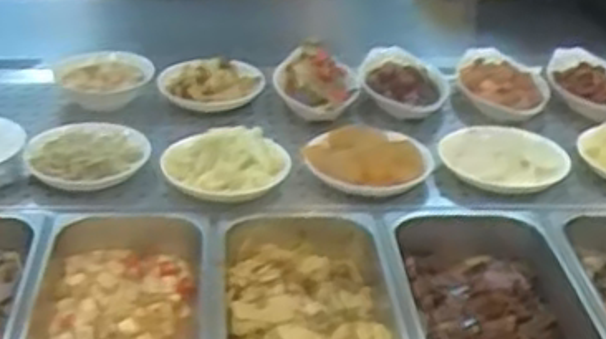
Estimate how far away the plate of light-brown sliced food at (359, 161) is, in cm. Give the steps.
Edges: (302, 148), (429, 175)
True size ≈ 15.2 cm
Apparent size = √((429 - 302)² + (175 - 148)²) = 130 px
Focal length ≈ 980 px
Depth = focal length · true size / apparent size = 980 · 15.2 / 130 = 114.6 cm
